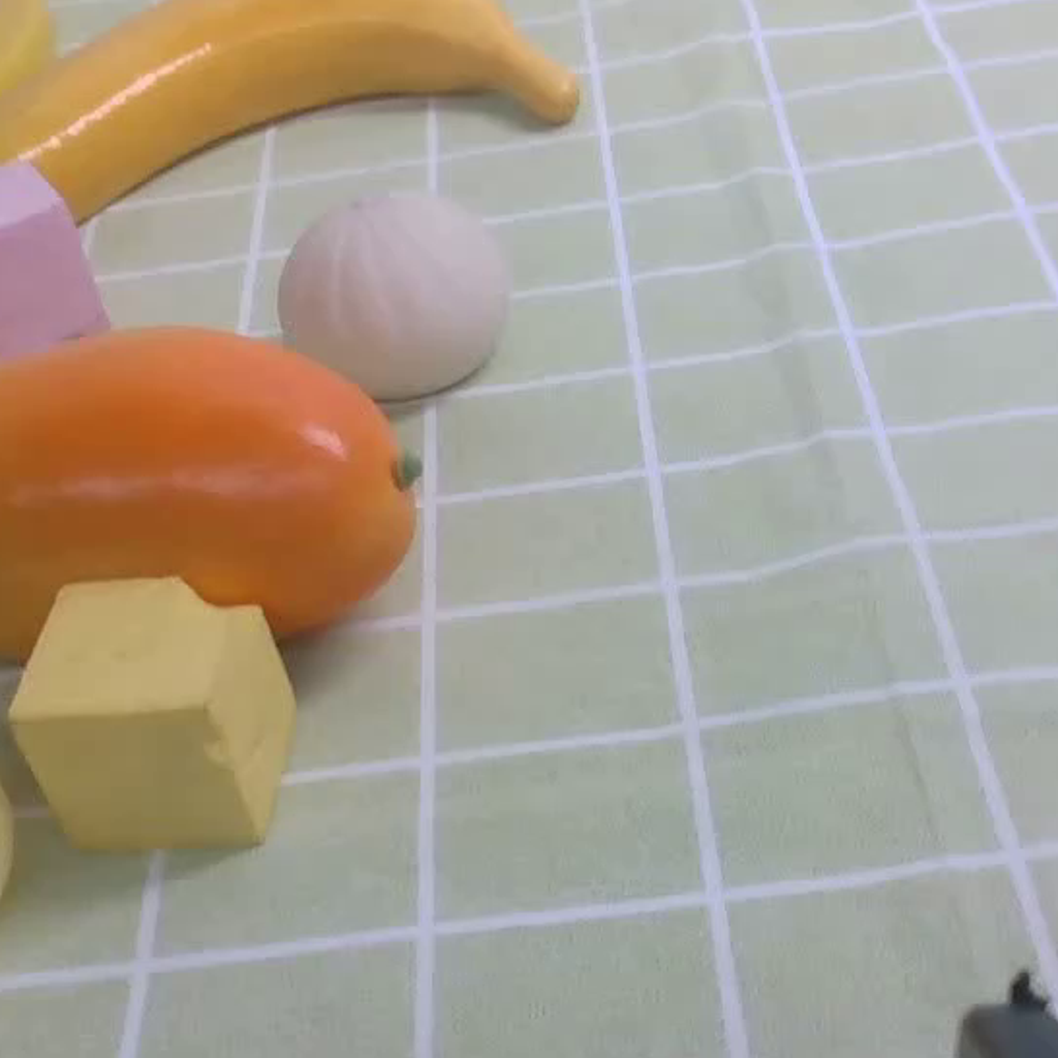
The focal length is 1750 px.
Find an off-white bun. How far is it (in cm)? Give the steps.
Position in the image: (392, 287)
Edge pixels: (304, 233), (493, 348)
Size in the image = sqrt((493 - 304)**2 + (348 - 233)**2) = 221 px
True size ~ 5.1 cm
Depth = focal length * true size / size in the image = 1750 * 5.1 / 221 = 40.4 cm
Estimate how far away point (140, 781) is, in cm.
30.8
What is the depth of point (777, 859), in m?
0.301
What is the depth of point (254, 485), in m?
0.318
